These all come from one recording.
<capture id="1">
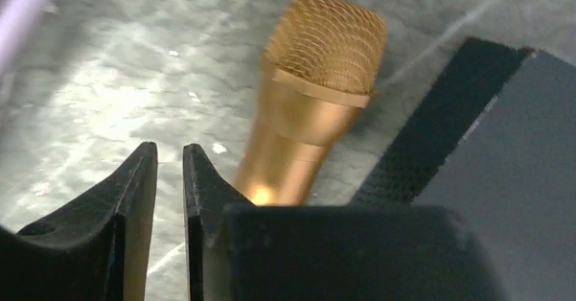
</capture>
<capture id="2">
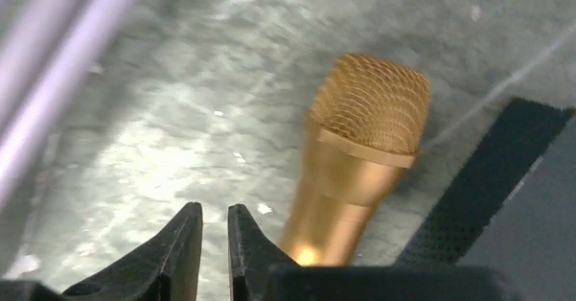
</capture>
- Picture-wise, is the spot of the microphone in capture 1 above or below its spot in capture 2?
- above
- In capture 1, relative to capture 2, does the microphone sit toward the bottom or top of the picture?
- top
